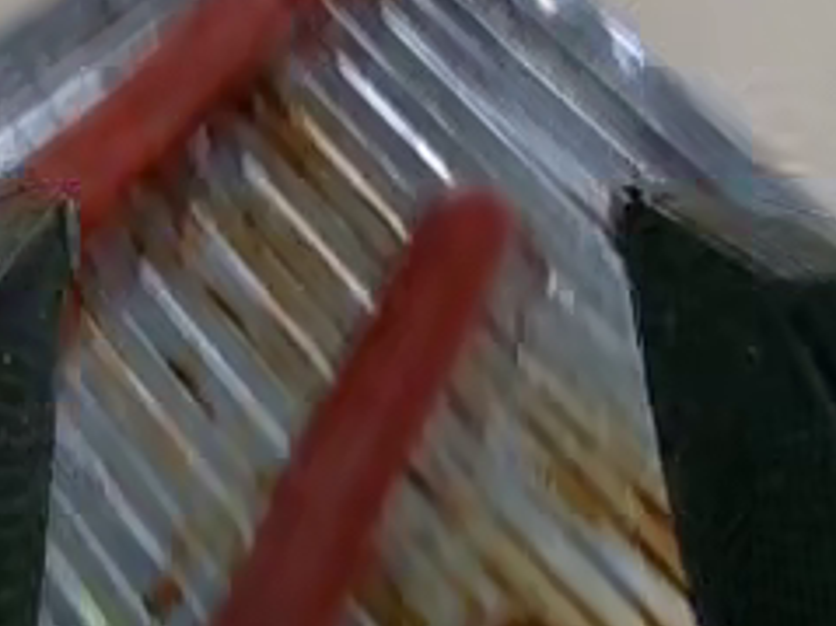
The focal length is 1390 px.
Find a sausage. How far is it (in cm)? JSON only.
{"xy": [334, 494], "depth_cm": 19.5}
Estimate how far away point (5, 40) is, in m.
0.239
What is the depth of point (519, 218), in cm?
21.7
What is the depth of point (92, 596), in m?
0.200
